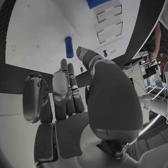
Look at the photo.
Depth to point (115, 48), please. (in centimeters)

21.4 centimeters.

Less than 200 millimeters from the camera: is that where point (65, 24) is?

Yes.

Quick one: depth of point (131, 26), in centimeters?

11.5 centimeters.

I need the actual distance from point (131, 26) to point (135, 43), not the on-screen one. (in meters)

0.148 meters.

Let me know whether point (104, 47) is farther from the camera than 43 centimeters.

No.

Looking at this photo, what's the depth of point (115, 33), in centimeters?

12.3 centimeters.

